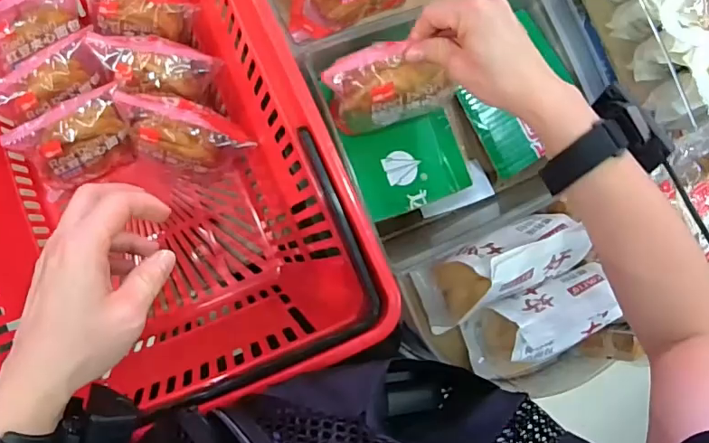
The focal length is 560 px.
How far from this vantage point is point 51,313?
0.248 metres

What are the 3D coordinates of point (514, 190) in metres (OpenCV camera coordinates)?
(0.169, -0.030, 0.575)

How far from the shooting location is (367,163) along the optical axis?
0.536m

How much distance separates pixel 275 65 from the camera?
39.4 centimetres

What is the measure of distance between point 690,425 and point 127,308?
0.318 metres

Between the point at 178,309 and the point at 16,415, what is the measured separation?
0.366 m

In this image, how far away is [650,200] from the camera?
31.9cm

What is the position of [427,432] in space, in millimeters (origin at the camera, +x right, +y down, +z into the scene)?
(48, 136, 337)

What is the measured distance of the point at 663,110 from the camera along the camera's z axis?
1.599 feet

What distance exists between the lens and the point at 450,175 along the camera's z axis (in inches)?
21.87

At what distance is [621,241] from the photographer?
1.087 feet

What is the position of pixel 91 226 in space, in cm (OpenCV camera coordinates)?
(-13.9, 0.6, 27.3)

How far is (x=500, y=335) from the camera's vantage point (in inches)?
19.97

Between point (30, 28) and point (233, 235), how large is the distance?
12.68 inches

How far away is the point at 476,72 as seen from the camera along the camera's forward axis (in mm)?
368

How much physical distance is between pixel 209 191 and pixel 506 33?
38.0cm
